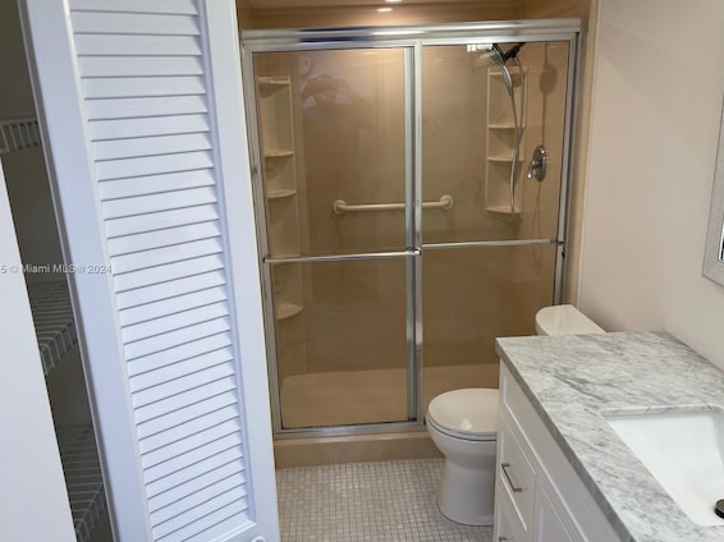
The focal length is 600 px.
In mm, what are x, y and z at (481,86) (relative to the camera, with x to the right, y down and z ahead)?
(585, -905, 2931)

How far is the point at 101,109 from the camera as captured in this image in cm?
94

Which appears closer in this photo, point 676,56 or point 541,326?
point 676,56

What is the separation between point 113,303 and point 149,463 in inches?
12.6

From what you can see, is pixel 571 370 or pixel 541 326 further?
pixel 541 326

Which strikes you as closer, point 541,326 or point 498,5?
point 541,326

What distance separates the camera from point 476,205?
3.15 m

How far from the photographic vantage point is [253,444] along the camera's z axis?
1228mm

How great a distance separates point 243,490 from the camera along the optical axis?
125 centimetres

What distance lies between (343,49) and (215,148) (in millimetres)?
1665

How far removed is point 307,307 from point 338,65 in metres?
1.22

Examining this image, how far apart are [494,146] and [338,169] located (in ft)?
2.67

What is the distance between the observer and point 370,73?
108 inches

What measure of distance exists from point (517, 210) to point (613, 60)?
3.00ft

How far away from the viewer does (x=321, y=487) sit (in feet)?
8.75

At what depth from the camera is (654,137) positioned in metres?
2.02

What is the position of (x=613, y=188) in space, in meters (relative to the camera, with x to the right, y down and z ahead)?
(0.98, -0.32, 2.35)

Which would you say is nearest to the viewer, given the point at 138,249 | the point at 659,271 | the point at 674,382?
the point at 138,249

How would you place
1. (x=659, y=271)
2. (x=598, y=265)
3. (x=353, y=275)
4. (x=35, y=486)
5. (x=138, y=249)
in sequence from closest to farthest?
(x=35, y=486) → (x=138, y=249) → (x=659, y=271) → (x=598, y=265) → (x=353, y=275)

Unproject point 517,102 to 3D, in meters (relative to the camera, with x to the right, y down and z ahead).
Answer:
(0.76, -0.83, 2.94)

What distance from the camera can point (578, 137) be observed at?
8.58 feet

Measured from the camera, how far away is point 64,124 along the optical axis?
0.90 metres

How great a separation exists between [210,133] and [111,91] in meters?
0.17
